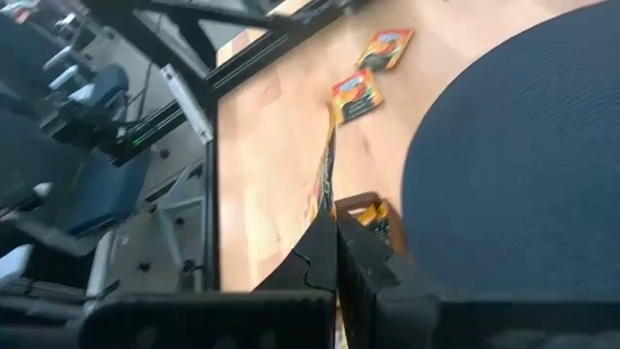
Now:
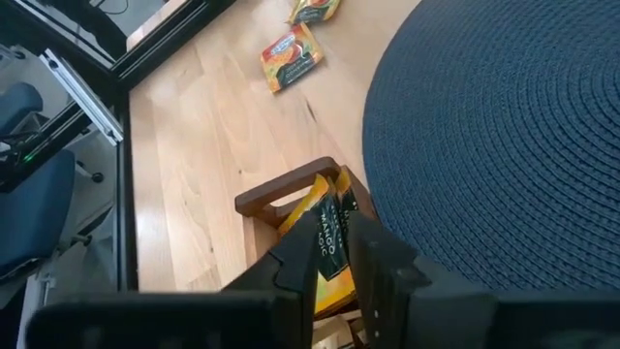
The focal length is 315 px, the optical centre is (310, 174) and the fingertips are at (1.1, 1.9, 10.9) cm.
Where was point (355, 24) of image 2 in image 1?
[412, 76]
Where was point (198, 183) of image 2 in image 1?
[270, 188]
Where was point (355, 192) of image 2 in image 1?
[389, 219]
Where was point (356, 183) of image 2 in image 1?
[391, 212]
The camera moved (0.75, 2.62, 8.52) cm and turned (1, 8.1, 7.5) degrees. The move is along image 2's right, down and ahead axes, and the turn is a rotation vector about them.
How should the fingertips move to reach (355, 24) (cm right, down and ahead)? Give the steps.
Match in image 1: (412, 76)
Lens distortion: small
Without the rotation = (412, 76) rotated by (-1, -8.1, -7.5) degrees = (352, 76)
Disparity in y = 76 − 24 = 52 px
Pixels from centre = 76 − 174 = -98 px
Depth = (focal length × move down − pixels from centre × move ahead) ÷ disparity = (315 × 2.62 − (-98) × 8.52) ÷ 52 = (825.3 − (-834.96)) ÷ 52 = 1660.26 ÷ 52 = 31.9 cm
Right of the camera = (x − centre x) × depth ÷ focal length = (355 − 310) × 31.9 ÷ 315 = 4.6 cm
Down from the camera = (y − centre y) × depth ÷ focal length = (24 − 174) × 31.9 ÷ 315 = -15.2 cm
Offset = (right, down, depth) − fingertips = (4.6, -15.2, 31.9) − (1.1, 1.9, 10.9) = (3.5, -17.1, 21.0) cm
Between the fingers? no
